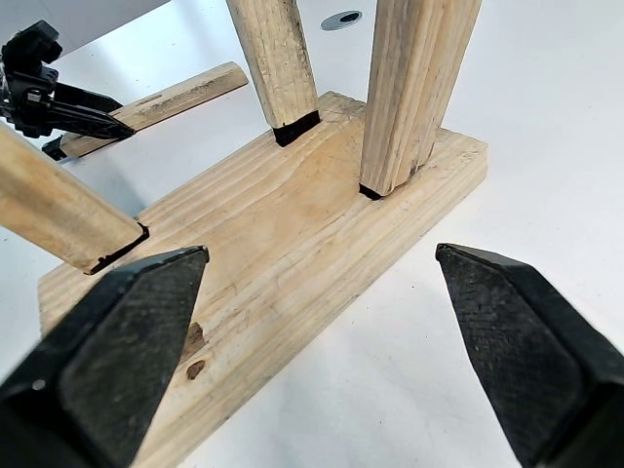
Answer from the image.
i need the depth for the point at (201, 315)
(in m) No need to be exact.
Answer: 0.15m
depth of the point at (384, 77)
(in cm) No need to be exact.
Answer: 12cm
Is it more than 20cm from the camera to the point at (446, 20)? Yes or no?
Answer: no
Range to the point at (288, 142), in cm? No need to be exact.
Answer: 22cm
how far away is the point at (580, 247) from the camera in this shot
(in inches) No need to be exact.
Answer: 6in
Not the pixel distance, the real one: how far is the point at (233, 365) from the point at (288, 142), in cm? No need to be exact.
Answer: 16cm
